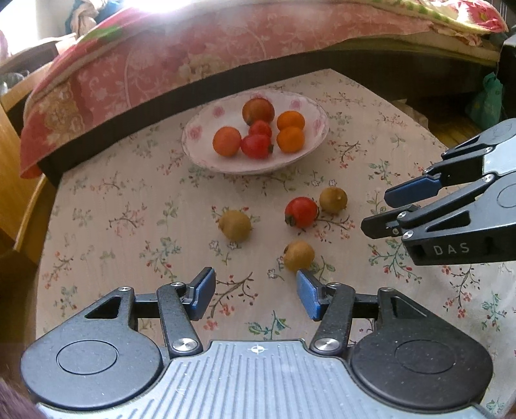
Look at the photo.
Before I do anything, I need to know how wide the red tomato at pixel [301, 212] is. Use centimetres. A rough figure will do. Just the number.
3
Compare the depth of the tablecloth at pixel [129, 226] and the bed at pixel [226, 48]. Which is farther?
bed
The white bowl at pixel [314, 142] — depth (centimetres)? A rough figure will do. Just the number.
25
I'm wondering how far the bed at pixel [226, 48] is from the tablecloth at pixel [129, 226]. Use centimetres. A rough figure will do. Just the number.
32
